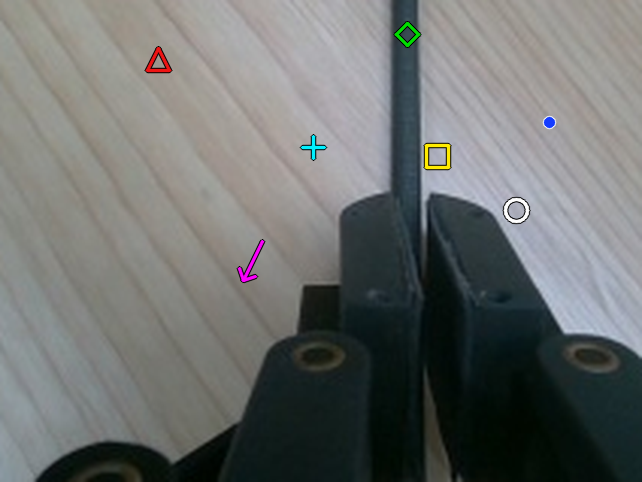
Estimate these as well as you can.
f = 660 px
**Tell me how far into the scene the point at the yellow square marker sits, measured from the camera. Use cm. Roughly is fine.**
12

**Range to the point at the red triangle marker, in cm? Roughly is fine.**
12

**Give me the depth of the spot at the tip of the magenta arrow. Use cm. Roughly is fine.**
11

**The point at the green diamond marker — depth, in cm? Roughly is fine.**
12

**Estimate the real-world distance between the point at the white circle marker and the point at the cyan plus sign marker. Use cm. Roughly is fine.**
4

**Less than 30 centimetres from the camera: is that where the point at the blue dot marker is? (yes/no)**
Yes.

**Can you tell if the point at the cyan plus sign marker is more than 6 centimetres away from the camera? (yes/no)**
Yes.

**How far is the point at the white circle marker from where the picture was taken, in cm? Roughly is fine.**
11

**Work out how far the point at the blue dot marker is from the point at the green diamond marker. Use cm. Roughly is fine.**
3

